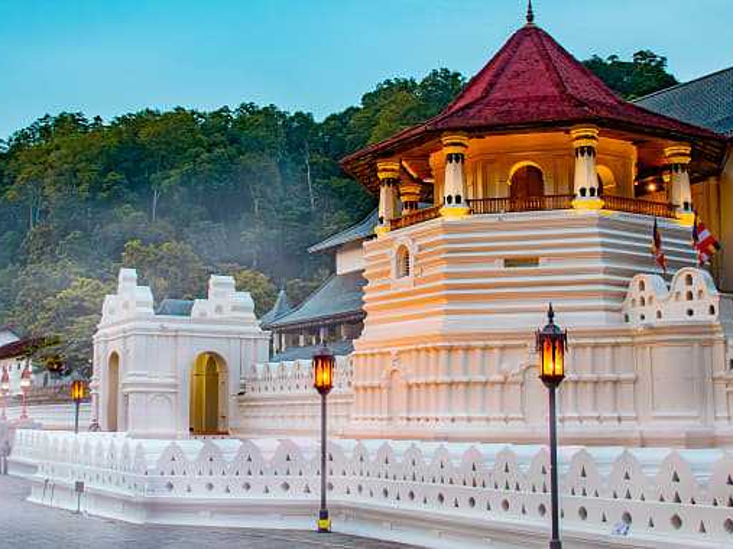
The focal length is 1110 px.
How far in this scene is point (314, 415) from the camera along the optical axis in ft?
94.4

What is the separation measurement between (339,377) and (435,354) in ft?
15.9

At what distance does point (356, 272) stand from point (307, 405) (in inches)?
681

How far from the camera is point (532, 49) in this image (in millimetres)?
26616

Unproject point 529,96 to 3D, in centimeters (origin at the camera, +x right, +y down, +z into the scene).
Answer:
(360, -394, 2469)

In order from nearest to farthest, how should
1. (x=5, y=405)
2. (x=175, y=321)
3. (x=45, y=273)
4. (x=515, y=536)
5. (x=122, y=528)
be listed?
(x=515, y=536) → (x=122, y=528) → (x=175, y=321) → (x=5, y=405) → (x=45, y=273)

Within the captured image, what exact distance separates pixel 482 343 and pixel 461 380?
88cm

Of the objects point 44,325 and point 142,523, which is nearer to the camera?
point 142,523

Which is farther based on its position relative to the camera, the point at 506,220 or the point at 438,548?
the point at 506,220

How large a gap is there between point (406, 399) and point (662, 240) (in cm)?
643

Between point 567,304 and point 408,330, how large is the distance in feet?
12.2

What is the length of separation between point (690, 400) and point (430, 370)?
18.2 feet

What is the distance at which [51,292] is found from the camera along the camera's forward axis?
210 feet

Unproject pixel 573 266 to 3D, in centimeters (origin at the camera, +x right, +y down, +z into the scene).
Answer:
(417, -16, 2256)

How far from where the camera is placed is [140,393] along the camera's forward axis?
99.4ft

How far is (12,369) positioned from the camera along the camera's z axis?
6062 cm

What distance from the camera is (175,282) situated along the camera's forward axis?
55.8 metres

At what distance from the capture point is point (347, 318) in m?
40.6

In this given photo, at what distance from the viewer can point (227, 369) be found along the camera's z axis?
3208 cm

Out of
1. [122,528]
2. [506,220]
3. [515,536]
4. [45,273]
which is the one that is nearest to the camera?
[515,536]

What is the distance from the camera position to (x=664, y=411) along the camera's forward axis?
20.3 meters

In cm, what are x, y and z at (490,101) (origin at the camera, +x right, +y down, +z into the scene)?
(273, -379, 2453)

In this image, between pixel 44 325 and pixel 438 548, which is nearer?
pixel 438 548
